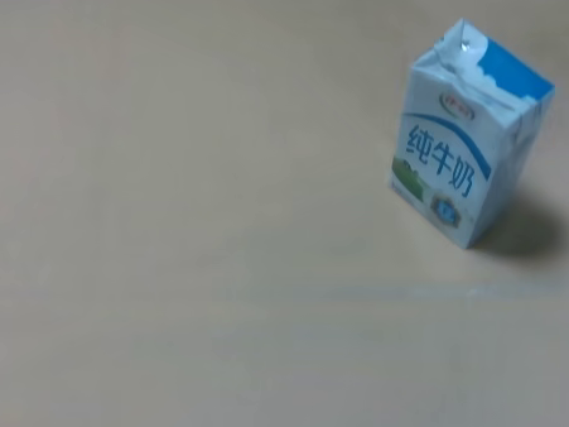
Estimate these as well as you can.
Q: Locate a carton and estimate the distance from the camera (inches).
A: (471, 138), 15.2 inches
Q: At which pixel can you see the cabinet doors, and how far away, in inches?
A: cabinet doors not found
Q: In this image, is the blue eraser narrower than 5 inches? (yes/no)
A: not visible
